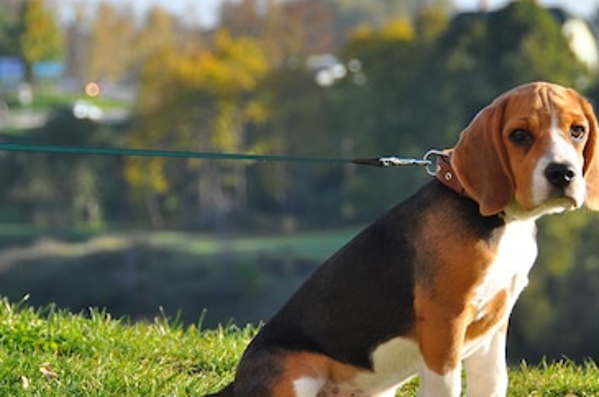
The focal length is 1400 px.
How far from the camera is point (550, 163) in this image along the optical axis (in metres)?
4.96

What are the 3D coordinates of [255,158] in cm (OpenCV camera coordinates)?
(-22, -20, 684)

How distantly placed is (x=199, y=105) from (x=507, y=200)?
65.5 metres

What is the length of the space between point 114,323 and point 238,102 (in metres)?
63.0

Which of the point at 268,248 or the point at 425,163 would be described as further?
the point at 268,248

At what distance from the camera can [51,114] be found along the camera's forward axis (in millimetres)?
72890

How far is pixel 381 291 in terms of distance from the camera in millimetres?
5449

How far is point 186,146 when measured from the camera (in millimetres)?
68955

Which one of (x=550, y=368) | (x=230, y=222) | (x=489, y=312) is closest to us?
(x=489, y=312)

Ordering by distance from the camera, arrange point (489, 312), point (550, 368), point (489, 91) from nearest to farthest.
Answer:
point (489, 312), point (550, 368), point (489, 91)

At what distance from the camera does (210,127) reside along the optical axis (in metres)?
68.8

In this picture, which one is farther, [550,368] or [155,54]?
[155,54]

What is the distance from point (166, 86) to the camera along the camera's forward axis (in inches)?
2789

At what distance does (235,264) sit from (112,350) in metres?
57.0

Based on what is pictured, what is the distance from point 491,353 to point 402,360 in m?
0.42

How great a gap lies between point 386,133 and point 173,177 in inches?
519

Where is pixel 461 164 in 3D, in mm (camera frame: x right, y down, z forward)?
(606, -126, 5213)

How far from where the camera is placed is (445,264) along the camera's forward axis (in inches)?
206

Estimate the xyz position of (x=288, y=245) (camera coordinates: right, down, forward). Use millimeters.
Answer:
(-536, 2189, 65526)

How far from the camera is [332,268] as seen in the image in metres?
5.63

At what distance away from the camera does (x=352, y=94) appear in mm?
64068

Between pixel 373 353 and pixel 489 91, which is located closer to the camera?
pixel 373 353

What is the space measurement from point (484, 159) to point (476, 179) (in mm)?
79
